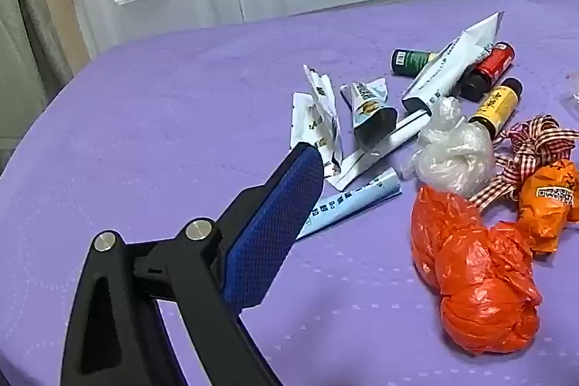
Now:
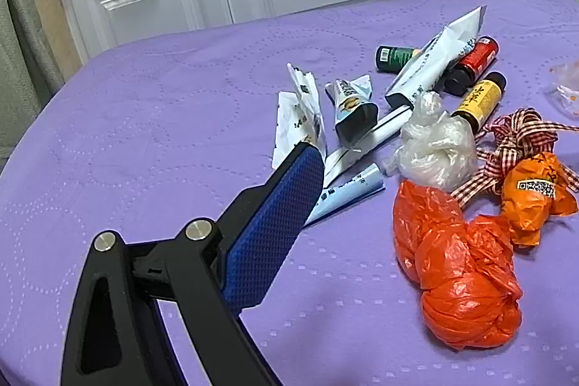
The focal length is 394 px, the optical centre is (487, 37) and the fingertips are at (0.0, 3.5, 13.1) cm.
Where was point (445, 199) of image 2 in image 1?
[464, 205]
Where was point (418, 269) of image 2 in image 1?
[438, 274]
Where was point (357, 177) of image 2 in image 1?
[374, 180]
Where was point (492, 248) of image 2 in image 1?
[513, 255]
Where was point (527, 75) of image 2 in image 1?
[544, 82]
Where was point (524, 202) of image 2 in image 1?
[543, 209]
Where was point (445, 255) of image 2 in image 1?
[466, 261]
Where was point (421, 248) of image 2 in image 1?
[441, 253]
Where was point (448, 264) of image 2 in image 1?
[469, 270]
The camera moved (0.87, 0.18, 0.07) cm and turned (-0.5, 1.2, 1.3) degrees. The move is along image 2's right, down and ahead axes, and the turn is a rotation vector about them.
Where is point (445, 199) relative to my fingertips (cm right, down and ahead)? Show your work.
Match in image 1: (464, 205)
Lens distortion: too large to triangulate
Depth ≈ 19.8 cm
Right of the camera ≈ -2.3 cm
Down from the camera ≈ 8.7 cm
From the fingertips = (right, down, depth) − fingertips = (-2.3, 8.7, 19.8) − (0.0, 3.5, 13.1) = (-2.3, 5.2, 6.7) cm
Is that point where the fingertips would close? no
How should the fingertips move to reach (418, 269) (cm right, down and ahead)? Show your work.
Match in image 1: (438, 274)
Lens distortion: too large to triangulate
Depth ≈ 15.8 cm
Right of the camera ≈ -3.2 cm
Down from the camera ≈ 10.8 cm
From the fingertips = (right, down, depth) − fingertips = (-3.2, 10.8, 15.8) − (0.0, 3.5, 13.1) = (-3.2, 7.3, 2.7) cm
Is that point where the fingertips would close? no
